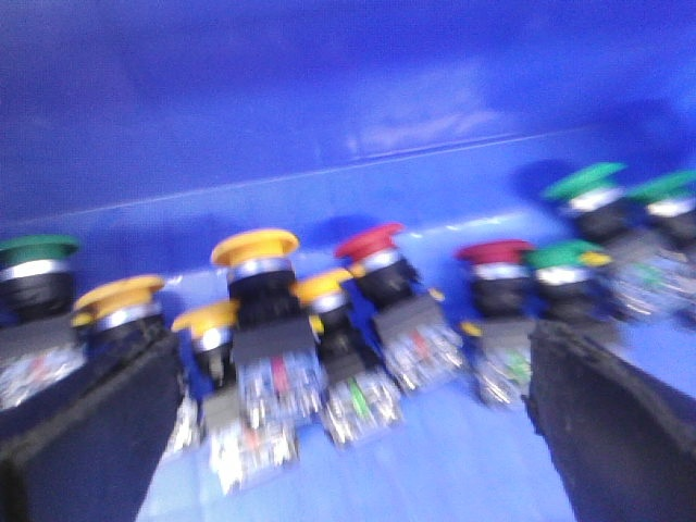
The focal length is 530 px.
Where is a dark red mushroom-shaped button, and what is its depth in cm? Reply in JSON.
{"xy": [506, 250], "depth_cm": 24.8}
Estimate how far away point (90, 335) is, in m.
0.23
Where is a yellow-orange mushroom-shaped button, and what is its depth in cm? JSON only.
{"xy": [262, 244], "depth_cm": 21.8}
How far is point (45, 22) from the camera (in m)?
0.15
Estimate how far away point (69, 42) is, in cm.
16.1
